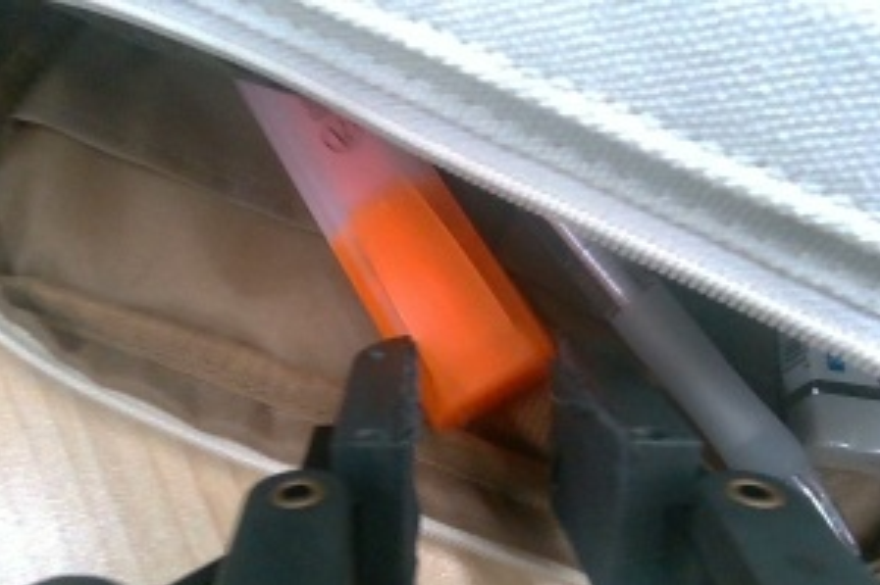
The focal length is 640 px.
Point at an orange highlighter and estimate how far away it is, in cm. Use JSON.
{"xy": [440, 289], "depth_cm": 9.6}
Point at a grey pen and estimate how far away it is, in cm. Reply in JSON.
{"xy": [690, 365], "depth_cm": 11.5}
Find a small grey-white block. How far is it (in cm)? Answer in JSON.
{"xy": [854, 421], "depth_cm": 11.1}
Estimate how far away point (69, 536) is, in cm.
11.8
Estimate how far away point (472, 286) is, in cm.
9.5
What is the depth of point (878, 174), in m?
0.060
